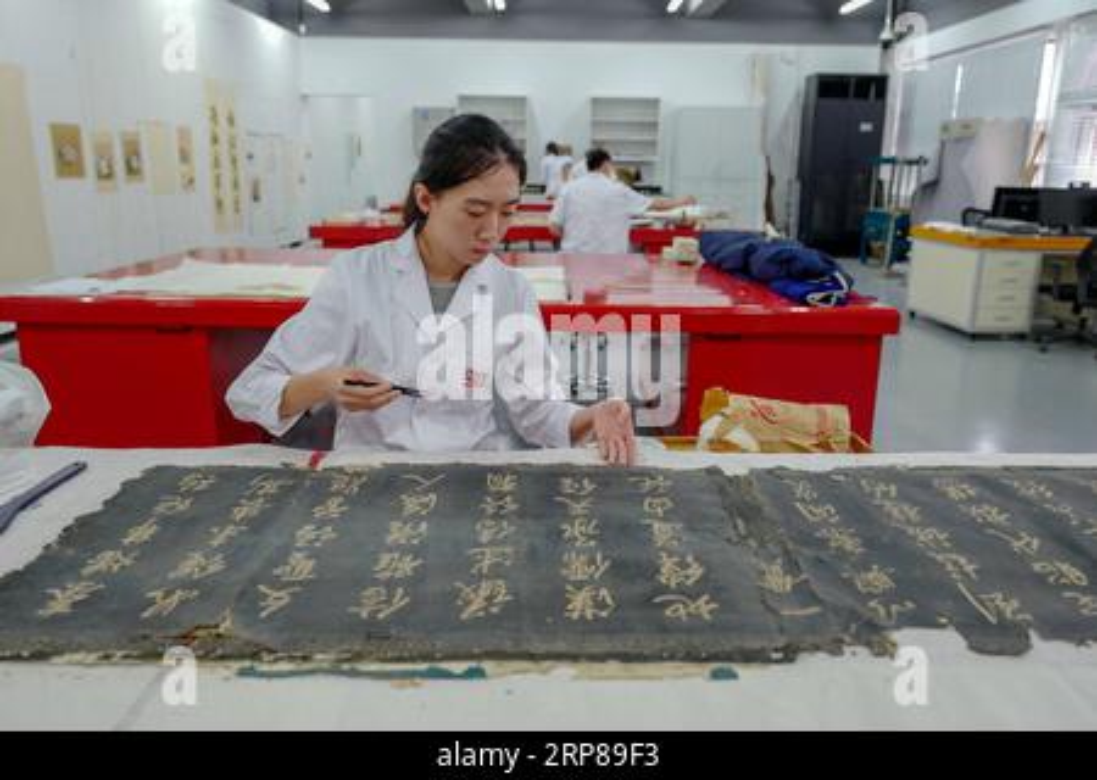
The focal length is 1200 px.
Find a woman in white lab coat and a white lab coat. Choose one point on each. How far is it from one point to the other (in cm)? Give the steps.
Woman in white lab coat: at (408, 330), depth ≈ 205.7 cm
White lab coat: at (393, 352), depth ≈ 206.0 cm
Gap in the image plane ≈ 4.5 cm
Depth gap = 206.0 − 205.7 = 0.3 cm
Straight-line distance = √(gap in the image plane² + depth gap²) = √(4.5² + 0.3²) = 4.5 cm
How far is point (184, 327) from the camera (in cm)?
250.5
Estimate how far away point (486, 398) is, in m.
2.065
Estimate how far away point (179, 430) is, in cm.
255.1
